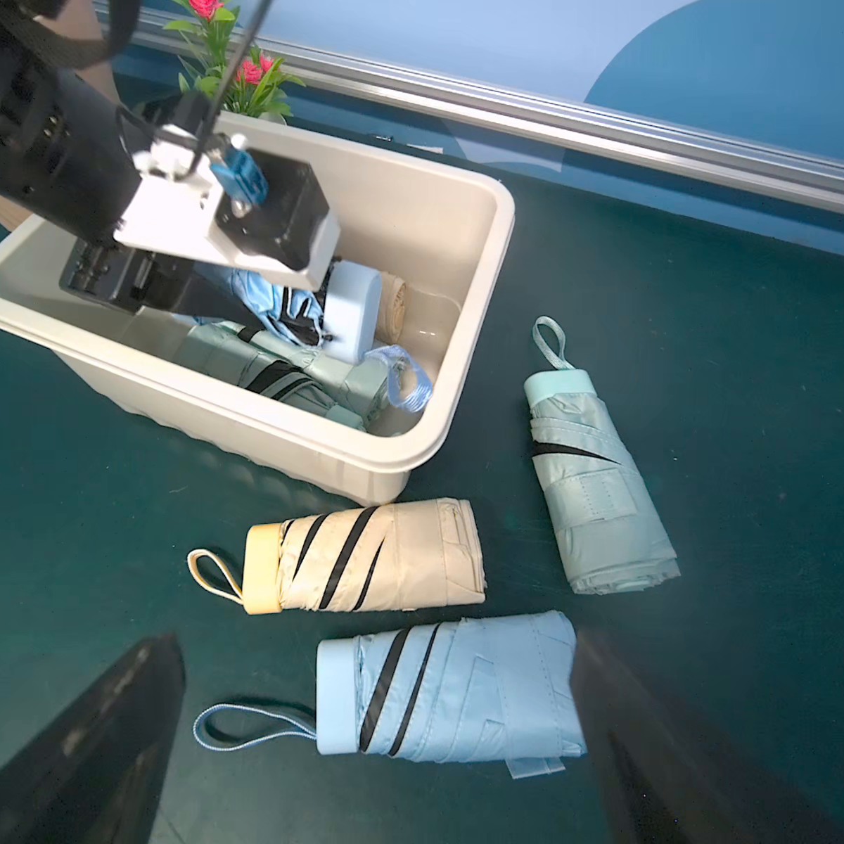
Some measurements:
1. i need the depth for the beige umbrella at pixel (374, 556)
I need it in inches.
12.3 inches
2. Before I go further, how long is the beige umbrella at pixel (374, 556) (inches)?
8.0 inches
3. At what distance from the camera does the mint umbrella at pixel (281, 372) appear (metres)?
0.360 metres
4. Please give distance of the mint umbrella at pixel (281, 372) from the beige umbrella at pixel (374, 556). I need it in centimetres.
14.4 centimetres
